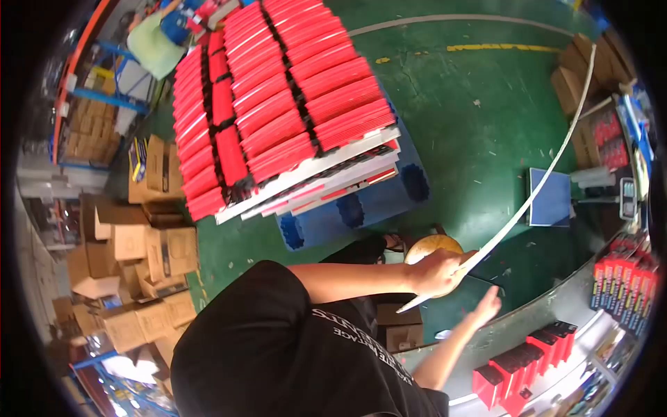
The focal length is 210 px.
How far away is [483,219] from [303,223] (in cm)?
133.1

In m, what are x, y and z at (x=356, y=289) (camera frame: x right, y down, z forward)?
(0.027, 0.143, 0.358)

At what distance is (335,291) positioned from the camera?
35.5cm

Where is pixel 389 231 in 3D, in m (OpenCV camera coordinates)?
(0.307, 0.144, 1.306)

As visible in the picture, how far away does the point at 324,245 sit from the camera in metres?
1.34

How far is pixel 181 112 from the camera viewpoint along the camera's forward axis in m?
0.58

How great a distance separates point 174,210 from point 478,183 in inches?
108.42

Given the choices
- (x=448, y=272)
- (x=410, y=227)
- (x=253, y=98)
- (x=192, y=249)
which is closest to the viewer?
(x=448, y=272)

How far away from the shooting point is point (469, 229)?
137.1cm

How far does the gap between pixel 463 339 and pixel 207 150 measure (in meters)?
0.90

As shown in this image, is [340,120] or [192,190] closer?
[340,120]

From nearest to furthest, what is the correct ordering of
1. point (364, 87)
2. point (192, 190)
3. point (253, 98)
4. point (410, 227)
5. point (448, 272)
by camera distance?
point (448, 272) → point (364, 87) → point (253, 98) → point (192, 190) → point (410, 227)

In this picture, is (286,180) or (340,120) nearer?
(340,120)

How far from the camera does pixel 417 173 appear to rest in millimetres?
1221

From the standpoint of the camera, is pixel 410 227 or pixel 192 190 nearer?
pixel 192 190

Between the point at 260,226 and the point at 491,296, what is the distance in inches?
64.24

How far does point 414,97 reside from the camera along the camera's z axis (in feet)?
4.32

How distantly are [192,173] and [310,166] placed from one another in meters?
0.39

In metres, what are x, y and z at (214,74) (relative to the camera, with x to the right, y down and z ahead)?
(-0.433, -0.460, 0.527)

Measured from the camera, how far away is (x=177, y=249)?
5.212 ft

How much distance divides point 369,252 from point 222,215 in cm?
88.4

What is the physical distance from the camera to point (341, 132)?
44.2 centimetres

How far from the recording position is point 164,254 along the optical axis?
141.8 cm
